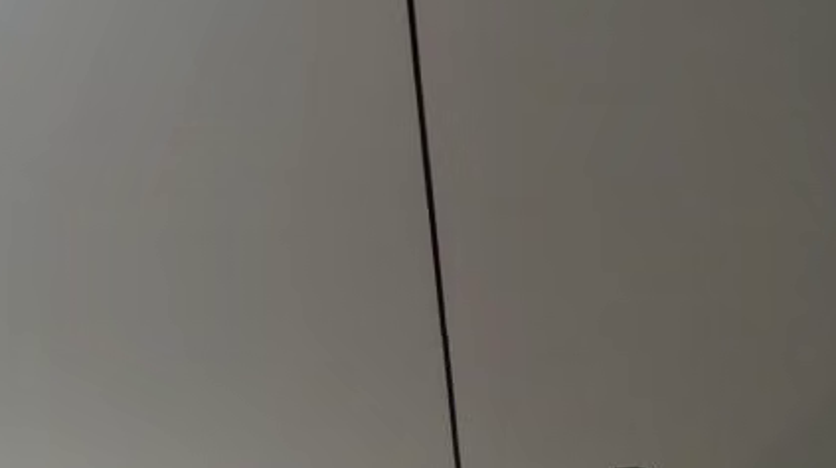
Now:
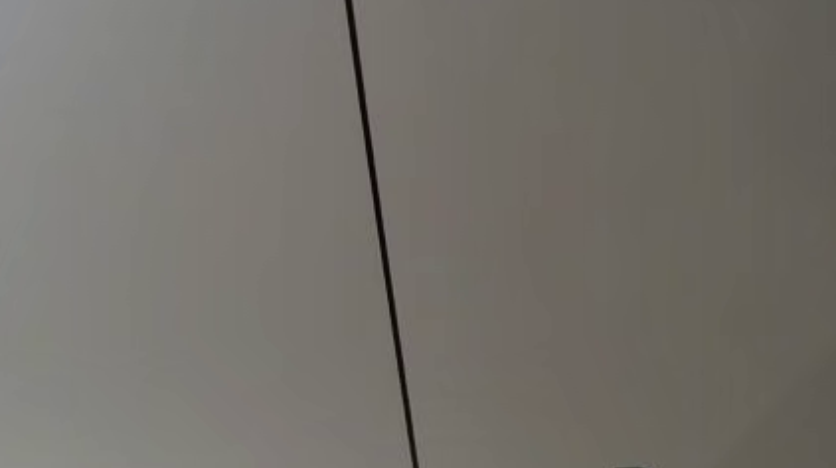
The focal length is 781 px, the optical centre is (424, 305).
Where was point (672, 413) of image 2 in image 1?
[721, 398]
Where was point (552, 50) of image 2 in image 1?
[617, 16]
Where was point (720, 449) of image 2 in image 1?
[768, 436]
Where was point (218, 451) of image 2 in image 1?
[254, 415]
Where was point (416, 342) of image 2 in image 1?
[459, 314]
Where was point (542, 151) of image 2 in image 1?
[601, 122]
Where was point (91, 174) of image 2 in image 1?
[136, 131]
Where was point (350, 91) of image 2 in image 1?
[404, 54]
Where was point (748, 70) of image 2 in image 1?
[825, 43]
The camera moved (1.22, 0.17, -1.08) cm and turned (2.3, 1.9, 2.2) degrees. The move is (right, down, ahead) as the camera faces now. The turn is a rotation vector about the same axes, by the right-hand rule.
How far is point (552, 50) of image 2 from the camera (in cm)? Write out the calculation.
Match in image 1: (617, 16)
Lens distortion: small
With the camera's turn undone = (617, 16) rotated by (-2.3, -1.9, -2.2) degrees = (577, 47)
Parallax in x = 577 - 552 = 25 px
Pixels from centre = 577 - 424 = 153 px
Depth = (focal length · move right - pixels from centre · move ahead) / parallax = (781 · 1.22 - 153 · (-1.08)) / 25 = (952.82 - (-165.24)) / 25 = 1118.06 / 25 = 44.7 cm
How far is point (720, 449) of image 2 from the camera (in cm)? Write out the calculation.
Match in image 1: (768, 436)
Lens distortion: small
With the camera's turn undone = (768, 436) rotated by (-2.3, -1.9, -2.2) degrees = (745, 454)
Parallax in x = 745 - 720 = 25 px
Pixels from centre = 745 - 424 = 321 px
Depth = (focal length · move right - pixels from centre · move ahead) / parallax = (781 · 1.22 - 321 · (-1.08)) / 25 = (952.82 - (-346.68)) / 25 = 1299.5 / 25 = 52.0 cm
